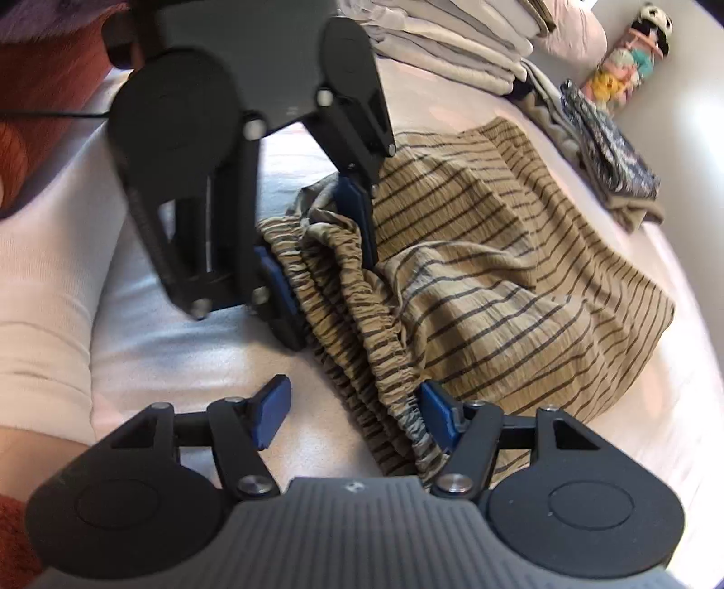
[request] What is the depth value of point 265,189 (mm)?
[reply] 196 mm.
[request] What's farther from the viewpoint: point 146,209 or point 415,188?
[reply] Point 415,188.
[request] Tell me the distance between the camera and point 635,251. I need it in mm.
[reply] 439 mm.
[request] How much distance separates the camera from point 313,163 (mm)?
[reply] 222 mm.
[request] Please tell me the depth of point 242,50 as seen from the camera. I need it in mm.
[reply] 82 mm.
